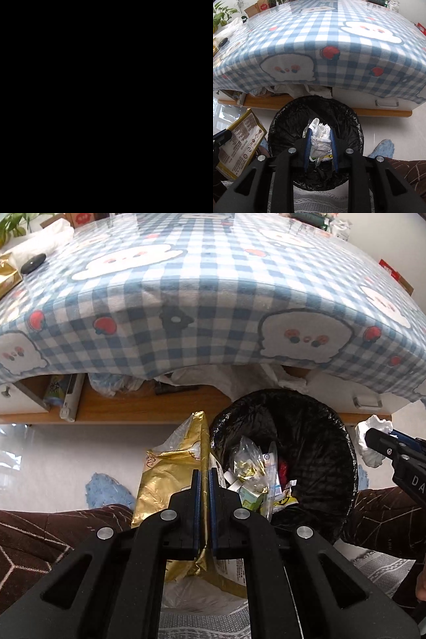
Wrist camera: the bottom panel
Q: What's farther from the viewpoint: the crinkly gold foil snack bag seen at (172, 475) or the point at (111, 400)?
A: the point at (111, 400)
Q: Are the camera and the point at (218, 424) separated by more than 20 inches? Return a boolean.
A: false
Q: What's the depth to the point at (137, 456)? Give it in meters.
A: 0.521 meters
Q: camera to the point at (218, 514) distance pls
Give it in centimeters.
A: 8.0 centimeters
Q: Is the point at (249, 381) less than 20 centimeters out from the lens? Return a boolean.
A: false
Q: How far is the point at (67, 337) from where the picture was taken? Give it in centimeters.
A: 14.7 centimeters
